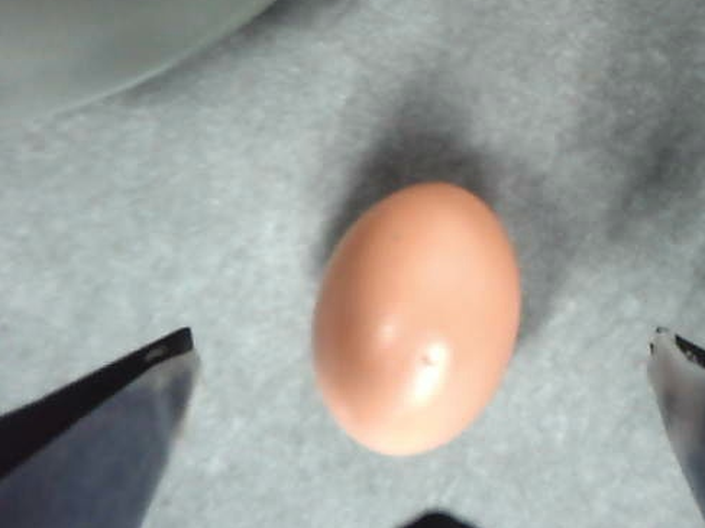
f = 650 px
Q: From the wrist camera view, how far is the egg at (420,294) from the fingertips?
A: 13 mm
